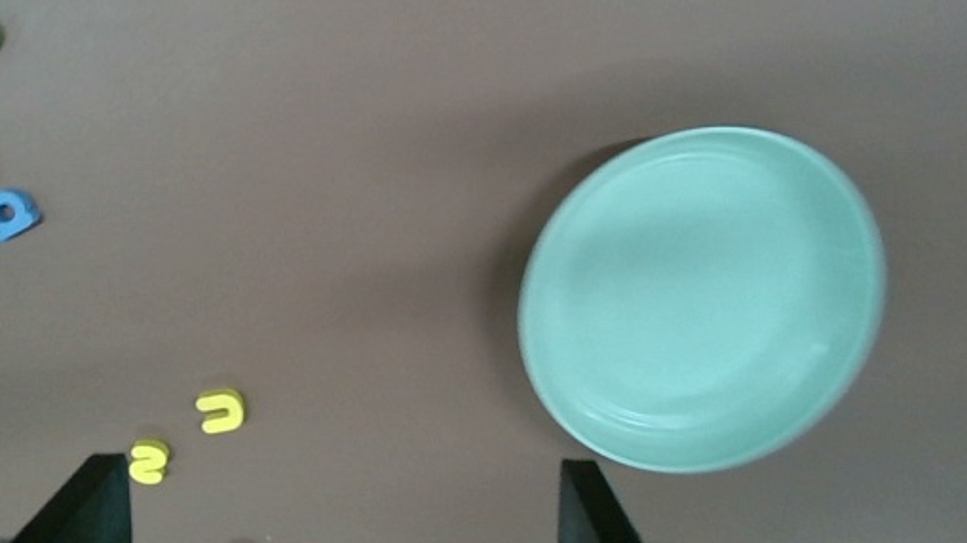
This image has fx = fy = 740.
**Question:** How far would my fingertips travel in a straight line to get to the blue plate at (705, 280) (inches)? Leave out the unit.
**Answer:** 12.2

